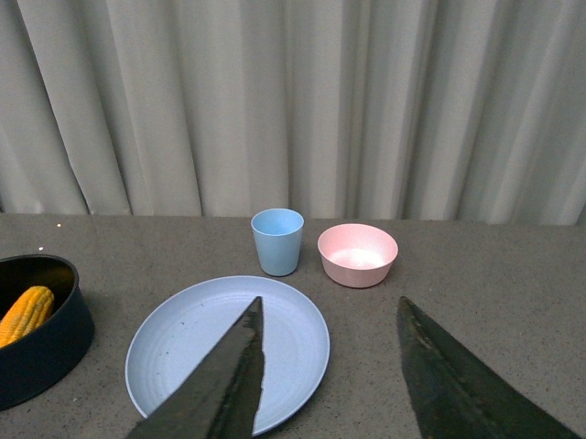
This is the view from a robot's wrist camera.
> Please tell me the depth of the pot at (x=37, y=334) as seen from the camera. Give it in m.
0.367
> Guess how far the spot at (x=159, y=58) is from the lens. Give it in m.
0.574
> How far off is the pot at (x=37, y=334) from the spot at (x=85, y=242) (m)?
0.319
